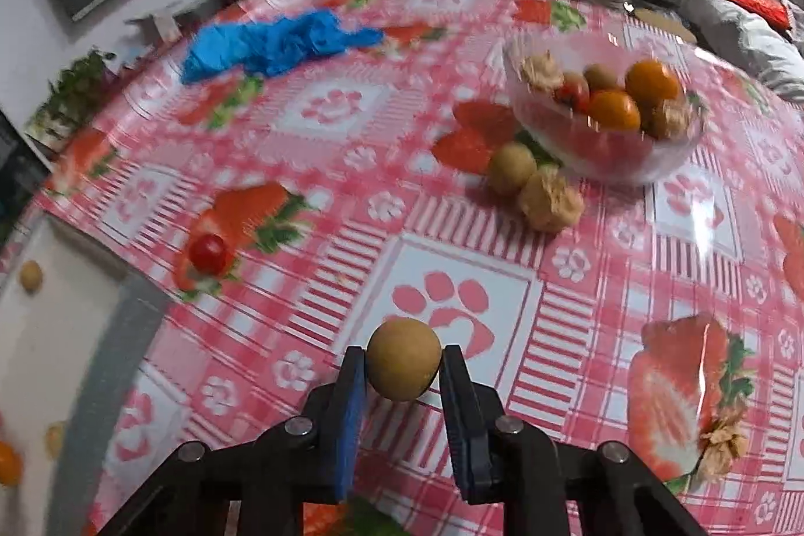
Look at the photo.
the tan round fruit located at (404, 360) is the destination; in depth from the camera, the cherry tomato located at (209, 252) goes closer
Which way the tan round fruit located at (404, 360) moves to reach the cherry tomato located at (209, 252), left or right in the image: left.
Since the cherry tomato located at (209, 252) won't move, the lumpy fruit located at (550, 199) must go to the left in the image to meet it.
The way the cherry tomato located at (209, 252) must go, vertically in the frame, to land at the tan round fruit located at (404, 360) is down.
